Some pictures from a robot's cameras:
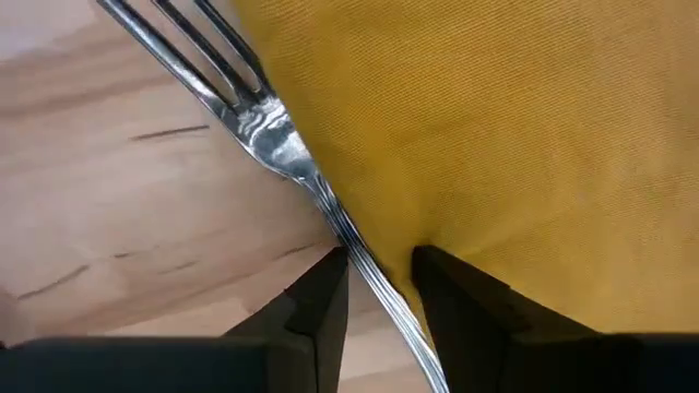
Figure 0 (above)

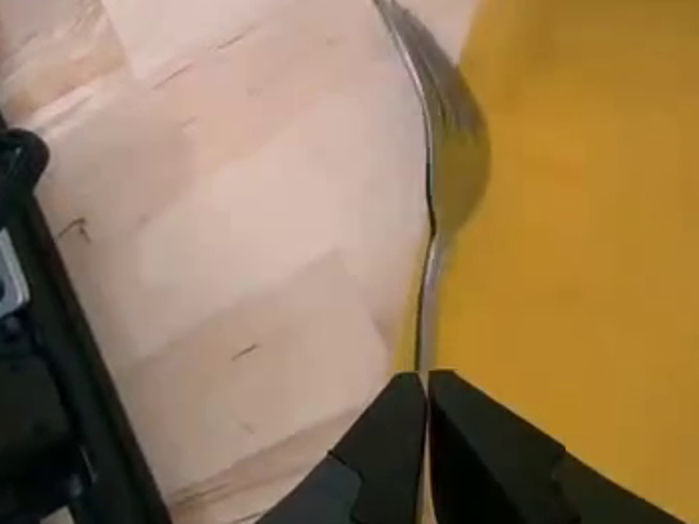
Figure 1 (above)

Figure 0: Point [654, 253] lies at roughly 109 mm from the camera.
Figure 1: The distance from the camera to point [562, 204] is 173 mm.
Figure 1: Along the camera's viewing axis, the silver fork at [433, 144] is 178 mm out.
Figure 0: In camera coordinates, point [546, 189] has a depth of 101 mm.
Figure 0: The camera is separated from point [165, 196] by 103 mm.
